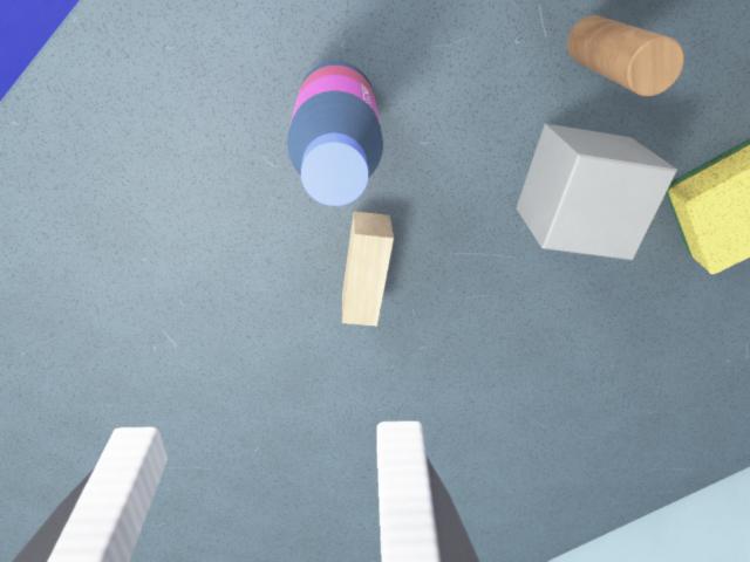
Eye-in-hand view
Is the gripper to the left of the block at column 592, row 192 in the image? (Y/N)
Y
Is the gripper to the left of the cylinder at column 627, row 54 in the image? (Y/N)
Y
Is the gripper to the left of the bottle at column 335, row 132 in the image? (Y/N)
Y
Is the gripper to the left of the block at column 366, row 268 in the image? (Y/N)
Y
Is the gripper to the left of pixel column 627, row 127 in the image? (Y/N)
Y
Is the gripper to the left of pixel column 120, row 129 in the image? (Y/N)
N
